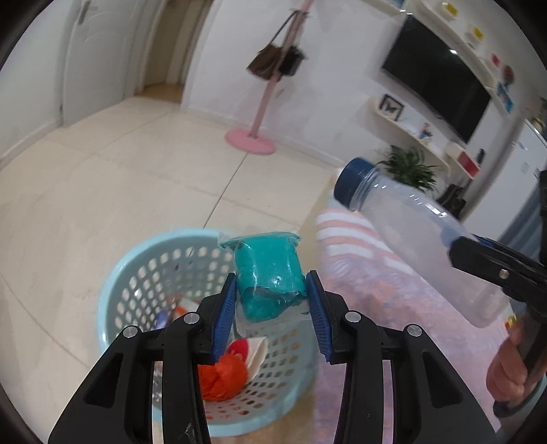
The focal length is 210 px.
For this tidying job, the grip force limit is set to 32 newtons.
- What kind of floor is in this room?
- The floor is covered in pale, glossy tiles.
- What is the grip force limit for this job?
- 32 newtons
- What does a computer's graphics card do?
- It processes images and video so they can be shown on a screen.
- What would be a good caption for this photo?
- Black gripper jaws hold a teal item above a round basket in a bedroom.
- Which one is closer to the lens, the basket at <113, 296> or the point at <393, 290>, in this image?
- Comparing the basket at <113, 296> and the point at <393, 290>, the smaller distance from the camera belongs to the basket.
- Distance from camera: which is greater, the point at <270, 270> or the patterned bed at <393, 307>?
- Ranking the point at <270, 270> and the patterned bed at <393, 307> by depth, the farther comes out as the patterned bed.
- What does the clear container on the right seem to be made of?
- Clear plastic
